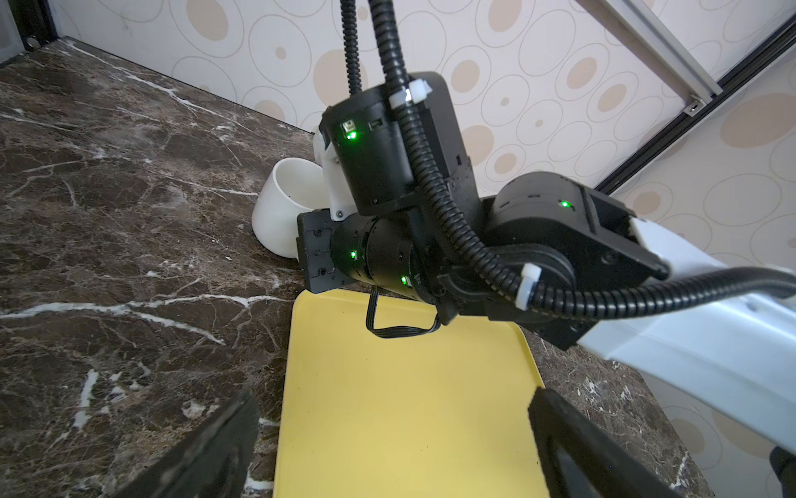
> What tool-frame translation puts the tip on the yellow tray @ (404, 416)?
right by 0.5 inches / down by 8.2 inches / forward by 5.5 inches
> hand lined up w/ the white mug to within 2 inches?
no
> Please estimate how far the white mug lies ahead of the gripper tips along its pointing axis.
11.7 inches
